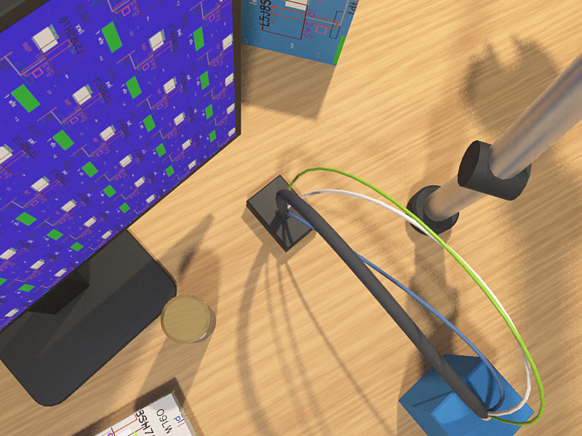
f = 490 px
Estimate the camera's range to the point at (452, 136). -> 29.9 in
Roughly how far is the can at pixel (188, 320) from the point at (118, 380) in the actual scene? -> 7.1 in
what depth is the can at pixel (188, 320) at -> 20.7 in
